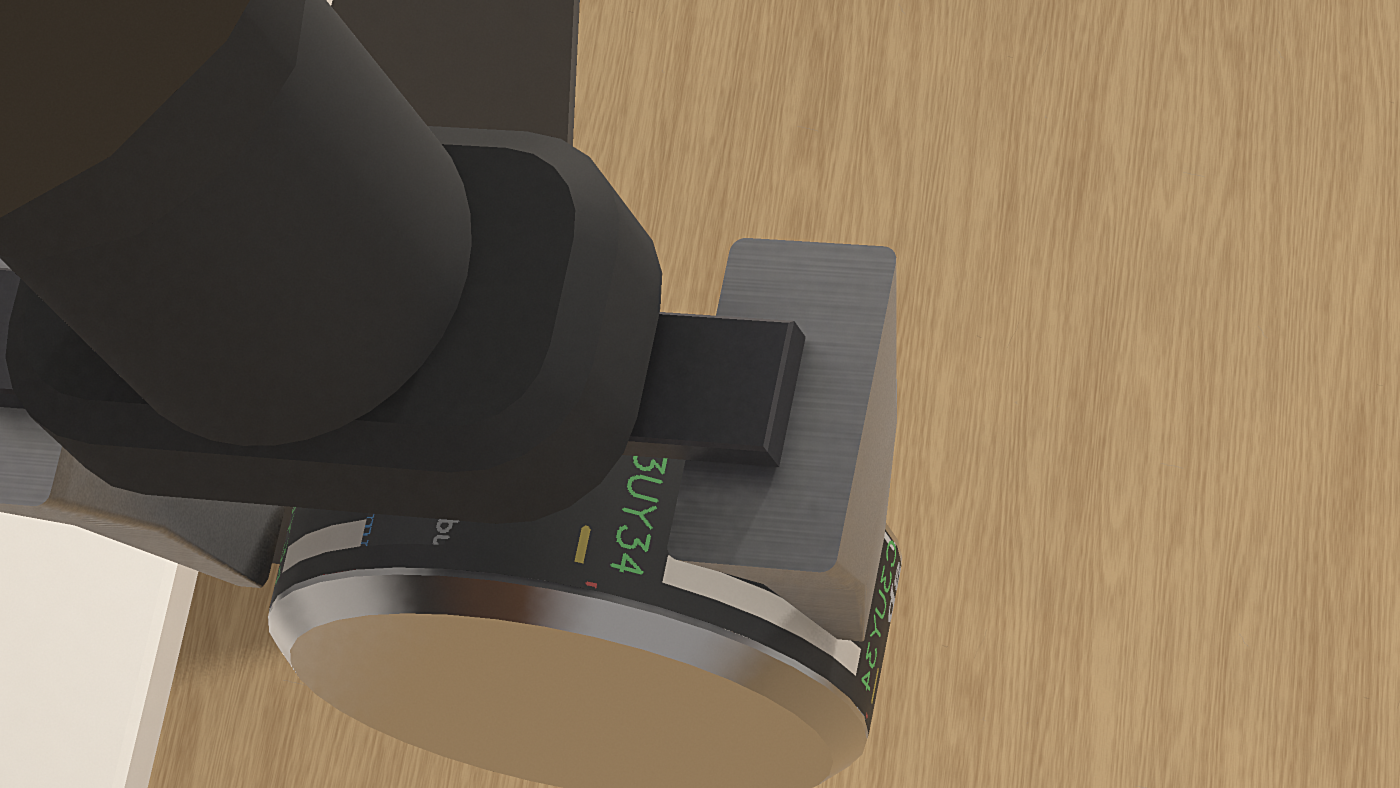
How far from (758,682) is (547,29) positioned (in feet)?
3.590

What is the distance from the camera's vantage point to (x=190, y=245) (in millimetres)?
588

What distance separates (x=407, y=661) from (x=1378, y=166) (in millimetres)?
1500

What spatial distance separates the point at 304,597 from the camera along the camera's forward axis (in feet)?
2.366

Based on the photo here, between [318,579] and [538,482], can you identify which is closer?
[538,482]

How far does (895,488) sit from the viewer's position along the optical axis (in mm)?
2059

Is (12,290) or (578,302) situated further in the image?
(12,290)

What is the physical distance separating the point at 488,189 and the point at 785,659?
3.82 inches

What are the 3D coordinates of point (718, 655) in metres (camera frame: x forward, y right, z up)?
(0.705, 0.002, -0.035)

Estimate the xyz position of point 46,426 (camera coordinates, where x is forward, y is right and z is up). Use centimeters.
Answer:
(65.4, -8.0, -0.4)

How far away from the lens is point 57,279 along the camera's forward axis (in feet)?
1.951

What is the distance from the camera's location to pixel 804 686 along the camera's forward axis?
0.714m

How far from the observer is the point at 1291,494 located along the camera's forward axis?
81.39 inches

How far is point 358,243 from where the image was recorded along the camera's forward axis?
1.998 feet

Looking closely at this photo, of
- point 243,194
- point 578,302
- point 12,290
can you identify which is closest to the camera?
point 243,194

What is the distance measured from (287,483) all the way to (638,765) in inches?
4.73

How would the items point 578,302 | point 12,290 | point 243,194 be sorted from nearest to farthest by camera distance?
point 243,194, point 578,302, point 12,290

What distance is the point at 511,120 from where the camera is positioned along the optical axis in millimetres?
1825

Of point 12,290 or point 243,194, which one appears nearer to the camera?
point 243,194

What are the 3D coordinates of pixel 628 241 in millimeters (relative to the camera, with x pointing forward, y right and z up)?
(643, -9, 18)

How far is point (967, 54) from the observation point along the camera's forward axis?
7.283 feet

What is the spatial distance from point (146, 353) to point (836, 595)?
11.3 centimetres

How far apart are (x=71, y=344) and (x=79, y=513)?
45 millimetres
